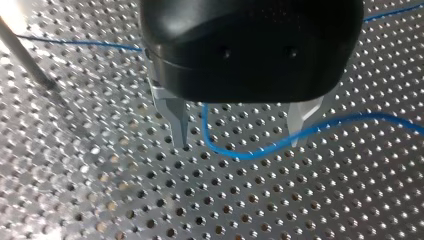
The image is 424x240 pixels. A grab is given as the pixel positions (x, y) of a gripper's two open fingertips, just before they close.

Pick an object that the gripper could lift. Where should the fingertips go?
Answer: [[358, 106], [363, 131]]

